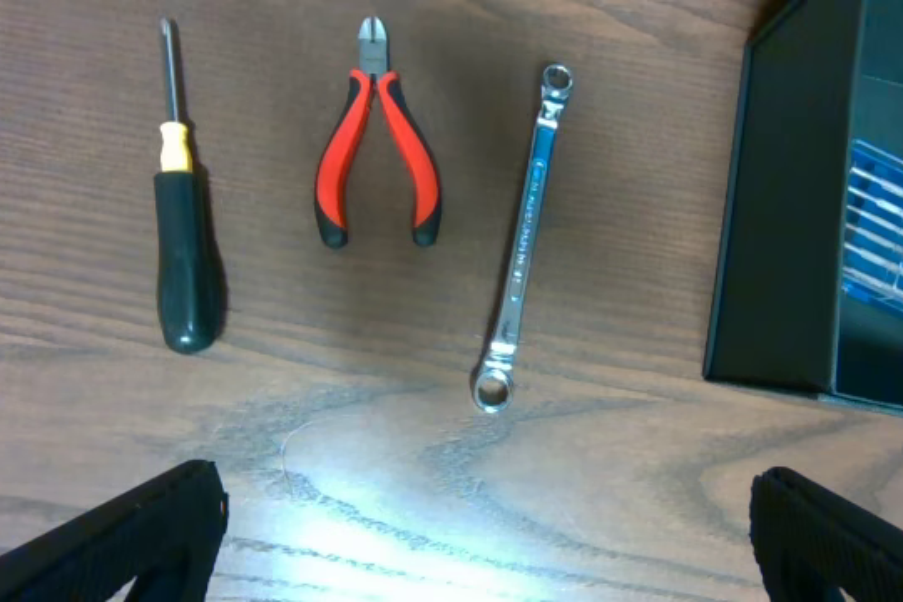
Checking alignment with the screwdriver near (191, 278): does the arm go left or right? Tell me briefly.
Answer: Should be left.
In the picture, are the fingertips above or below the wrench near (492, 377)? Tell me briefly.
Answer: In the picture, the fingertips are below the wrench near (492, 377).
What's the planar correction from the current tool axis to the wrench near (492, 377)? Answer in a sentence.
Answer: It's 1 millimeter right and 67 millimeters down in the gripper's frame.
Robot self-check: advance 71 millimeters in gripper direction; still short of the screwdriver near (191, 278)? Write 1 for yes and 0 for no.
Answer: 1
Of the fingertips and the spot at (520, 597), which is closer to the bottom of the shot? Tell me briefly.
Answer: The spot at (520, 597) is nearer the bottom of the shot than the fingertips.
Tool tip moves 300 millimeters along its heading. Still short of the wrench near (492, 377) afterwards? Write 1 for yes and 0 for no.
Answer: 0
